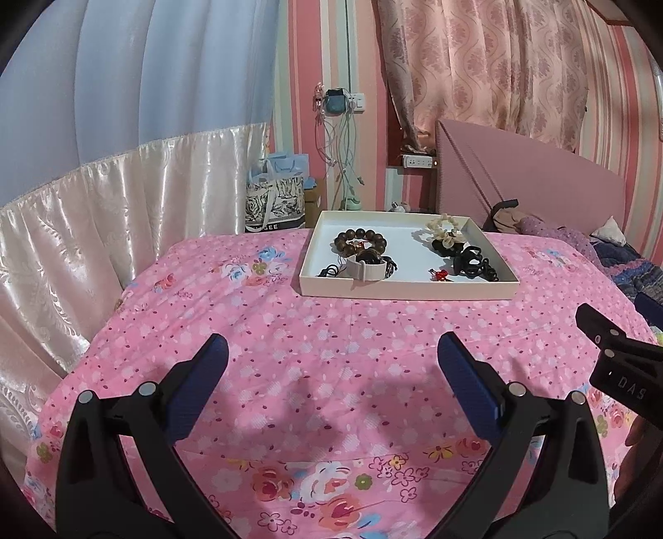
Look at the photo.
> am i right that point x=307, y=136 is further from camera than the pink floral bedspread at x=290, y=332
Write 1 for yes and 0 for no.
1
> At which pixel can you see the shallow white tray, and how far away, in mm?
x=406, y=288, 334 millimeters
